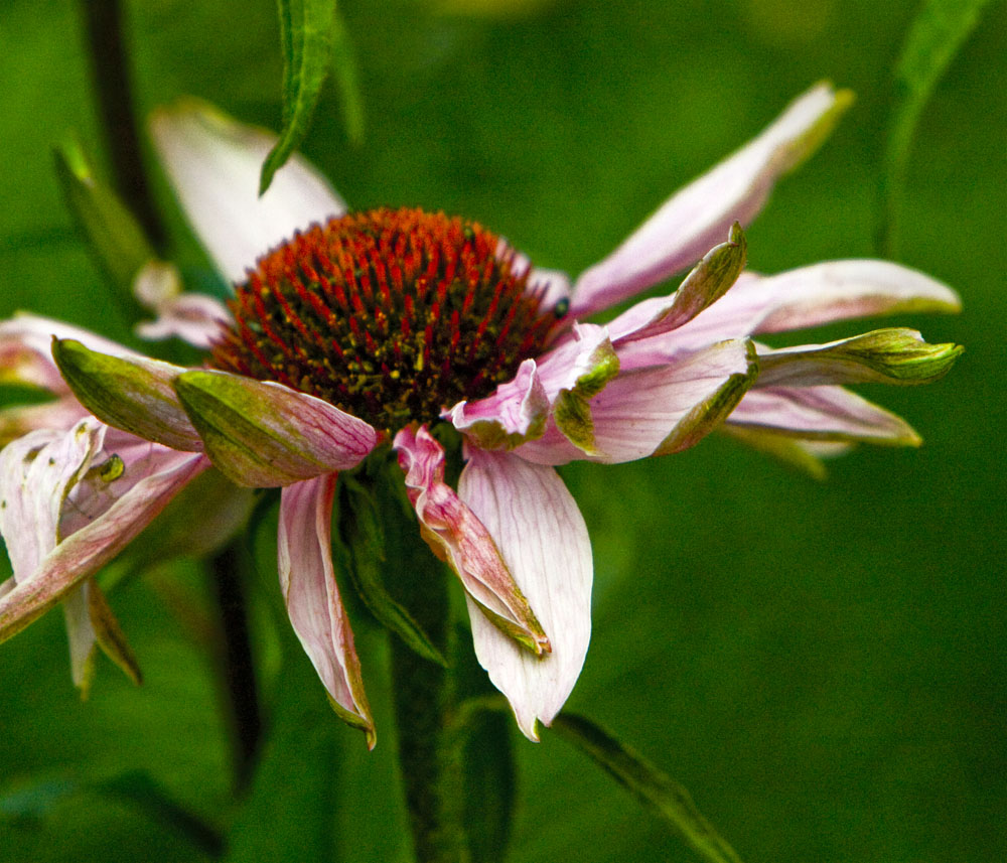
The longest measurement of the flower center disc is around 3 centimetres.
Edge to edge, the pale pink petal with green tip @ (x=539, y=575) spans 1 centimetre.
Of the drooping petal @ (x=816, y=300) and the flower stem @ (x=237, y=663), the camera is closer to the drooping petal.
